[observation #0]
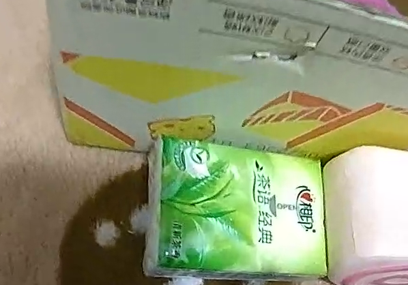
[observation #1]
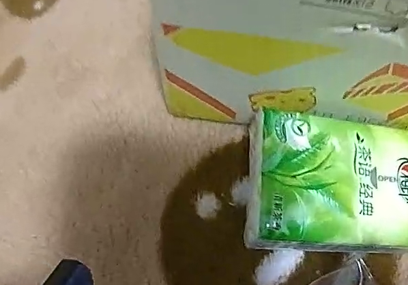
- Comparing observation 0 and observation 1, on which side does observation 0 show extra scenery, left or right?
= right
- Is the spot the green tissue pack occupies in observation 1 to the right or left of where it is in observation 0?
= right
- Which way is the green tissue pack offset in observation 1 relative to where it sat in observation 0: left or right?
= right
